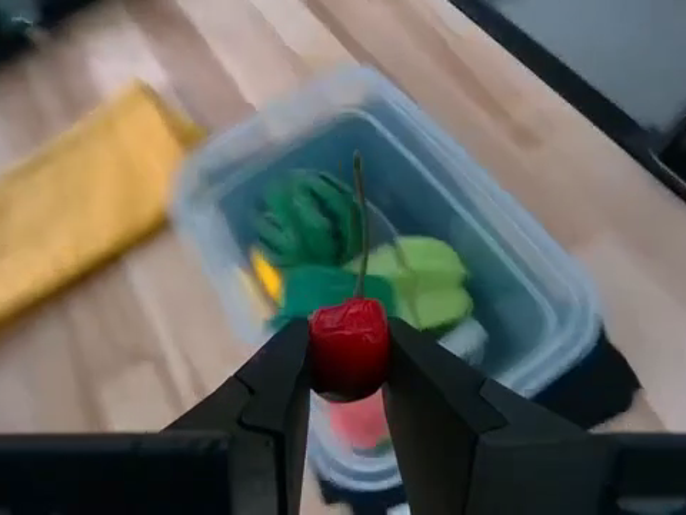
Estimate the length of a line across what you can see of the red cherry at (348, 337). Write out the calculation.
Actual span: about 2.0 cm
Opposite edges: (347, 301), (352, 400)
Apparent span = sqrt((352 - 347)^2 + (400 - 301)^2) = 99 px
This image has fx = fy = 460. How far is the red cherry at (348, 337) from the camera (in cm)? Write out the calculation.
Distance = focal length * actual span / apparent span = 460 * 2.0 / 99 = 9.3 cm
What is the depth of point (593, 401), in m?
0.209
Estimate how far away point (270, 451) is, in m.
0.056
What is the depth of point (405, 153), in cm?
23.7
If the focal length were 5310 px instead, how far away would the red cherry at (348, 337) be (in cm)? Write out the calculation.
Distance = focal length * actual span / apparent span = 5310 * 2.0 / 99 = 107.3 cm
